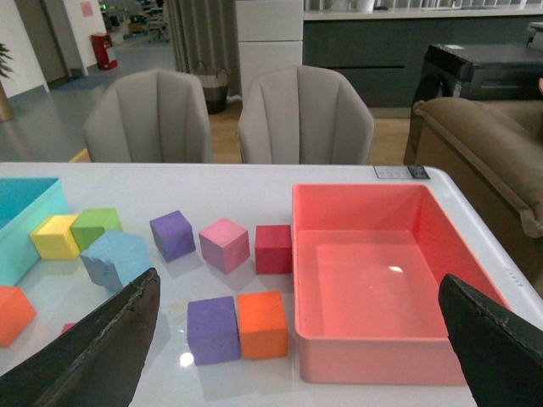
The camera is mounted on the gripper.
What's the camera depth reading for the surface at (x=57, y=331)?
It's about 48.3 cm away.
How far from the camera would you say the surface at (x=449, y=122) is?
Roughly 139.5 cm.
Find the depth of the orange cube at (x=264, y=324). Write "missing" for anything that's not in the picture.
41.6 cm or so.
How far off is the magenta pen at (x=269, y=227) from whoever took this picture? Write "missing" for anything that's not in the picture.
missing
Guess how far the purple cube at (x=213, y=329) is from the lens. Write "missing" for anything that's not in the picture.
Close to 41.4 cm.
